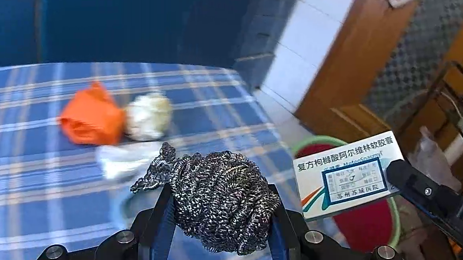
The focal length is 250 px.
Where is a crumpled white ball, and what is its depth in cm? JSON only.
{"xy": [148, 117], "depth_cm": 25.4}
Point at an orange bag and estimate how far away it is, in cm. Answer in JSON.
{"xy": [90, 119], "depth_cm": 22.7}
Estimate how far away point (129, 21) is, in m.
0.605
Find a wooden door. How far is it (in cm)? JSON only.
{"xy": [427, 53], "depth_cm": 83.0}
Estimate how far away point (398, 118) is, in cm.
104.2
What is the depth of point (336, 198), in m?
0.156
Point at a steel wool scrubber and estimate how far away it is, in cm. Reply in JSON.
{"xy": [224, 200], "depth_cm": 9.4}
